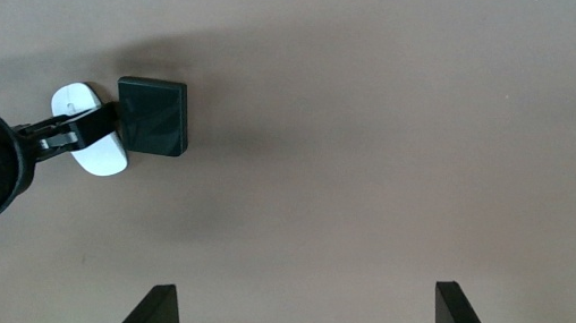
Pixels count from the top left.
| TCP delta to the black phone at (153, 104) | left by 181 mm, up by 53 mm, forward by 312 mm |
